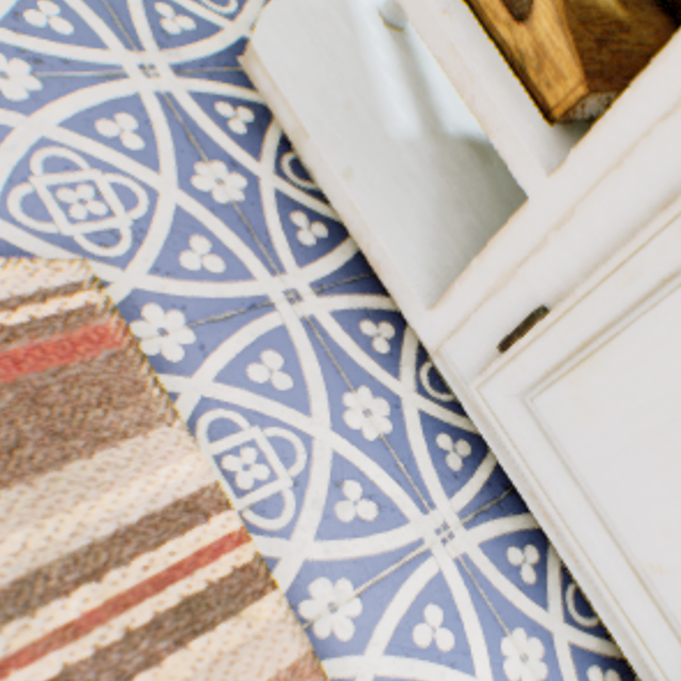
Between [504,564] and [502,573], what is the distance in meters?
0.02

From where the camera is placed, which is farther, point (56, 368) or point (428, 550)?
point (428, 550)

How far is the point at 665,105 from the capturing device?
79cm

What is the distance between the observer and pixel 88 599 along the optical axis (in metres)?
0.83

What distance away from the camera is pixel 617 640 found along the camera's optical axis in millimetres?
1023

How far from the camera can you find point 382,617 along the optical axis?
97 centimetres

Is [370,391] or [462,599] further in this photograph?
[370,391]

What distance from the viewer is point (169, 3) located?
1.45 meters

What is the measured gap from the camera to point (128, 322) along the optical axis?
1072 millimetres

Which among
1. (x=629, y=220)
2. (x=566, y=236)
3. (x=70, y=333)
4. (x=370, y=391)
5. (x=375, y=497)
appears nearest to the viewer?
(x=629, y=220)

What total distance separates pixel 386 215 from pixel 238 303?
0.28m

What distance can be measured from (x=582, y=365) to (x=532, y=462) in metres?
0.18

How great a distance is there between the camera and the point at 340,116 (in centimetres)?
131

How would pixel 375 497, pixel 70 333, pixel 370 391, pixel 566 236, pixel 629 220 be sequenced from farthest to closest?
pixel 370 391 > pixel 375 497 > pixel 70 333 > pixel 566 236 > pixel 629 220

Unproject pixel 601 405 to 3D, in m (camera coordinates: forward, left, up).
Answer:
(0.94, -0.35, -0.09)

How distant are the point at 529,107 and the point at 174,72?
0.65 m

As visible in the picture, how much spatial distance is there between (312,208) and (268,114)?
0.20m

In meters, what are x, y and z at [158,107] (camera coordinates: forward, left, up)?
(1.31, 0.27, 0.36)

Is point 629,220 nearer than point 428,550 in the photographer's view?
Yes

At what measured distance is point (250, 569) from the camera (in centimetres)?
92

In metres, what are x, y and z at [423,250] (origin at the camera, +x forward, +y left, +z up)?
(1.23, -0.14, 0.14)

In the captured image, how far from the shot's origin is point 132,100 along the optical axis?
1294mm

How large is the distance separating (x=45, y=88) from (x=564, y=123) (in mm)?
757
